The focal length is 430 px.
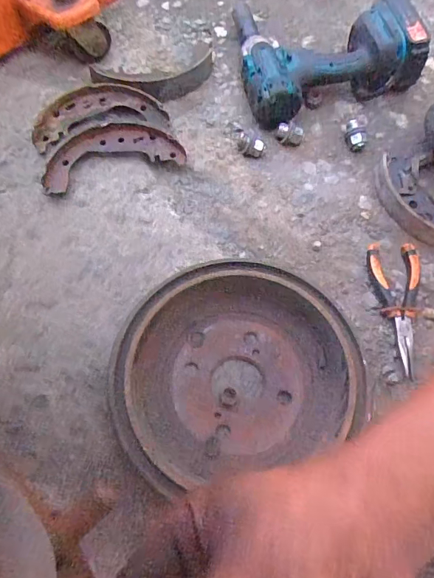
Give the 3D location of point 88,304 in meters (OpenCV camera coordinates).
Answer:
(-0.144, 0.018, 0.482)

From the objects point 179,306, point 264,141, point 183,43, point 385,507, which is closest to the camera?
point 385,507

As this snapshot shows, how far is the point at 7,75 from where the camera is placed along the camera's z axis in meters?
0.60

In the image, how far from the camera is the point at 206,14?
0.66 metres

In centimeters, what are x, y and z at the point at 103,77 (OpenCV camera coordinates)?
(-14.7, -27.5, 55.5)

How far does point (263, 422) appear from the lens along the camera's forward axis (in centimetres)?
43.0

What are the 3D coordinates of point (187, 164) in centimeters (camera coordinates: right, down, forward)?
(-3.9, -16.0, 55.2)

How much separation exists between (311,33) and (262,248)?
0.38m

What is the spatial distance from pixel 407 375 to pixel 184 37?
563 mm

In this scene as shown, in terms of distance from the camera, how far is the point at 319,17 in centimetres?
67.8

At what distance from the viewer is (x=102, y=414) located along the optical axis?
44.3 centimetres

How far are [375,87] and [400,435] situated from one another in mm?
534

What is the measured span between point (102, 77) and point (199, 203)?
0.21 meters

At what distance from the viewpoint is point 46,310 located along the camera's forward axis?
0.48m

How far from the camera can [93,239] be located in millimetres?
514

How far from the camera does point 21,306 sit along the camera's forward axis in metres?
0.49

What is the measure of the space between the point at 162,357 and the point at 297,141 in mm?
332

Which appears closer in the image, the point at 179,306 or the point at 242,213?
the point at 179,306

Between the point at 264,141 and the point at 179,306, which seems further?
the point at 264,141

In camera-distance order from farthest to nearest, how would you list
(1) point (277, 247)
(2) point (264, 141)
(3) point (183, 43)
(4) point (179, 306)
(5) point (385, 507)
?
(3) point (183, 43), (2) point (264, 141), (1) point (277, 247), (4) point (179, 306), (5) point (385, 507)

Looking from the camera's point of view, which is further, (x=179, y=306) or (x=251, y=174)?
(x=251, y=174)

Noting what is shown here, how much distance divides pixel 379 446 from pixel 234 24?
660 mm

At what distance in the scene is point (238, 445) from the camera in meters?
0.42
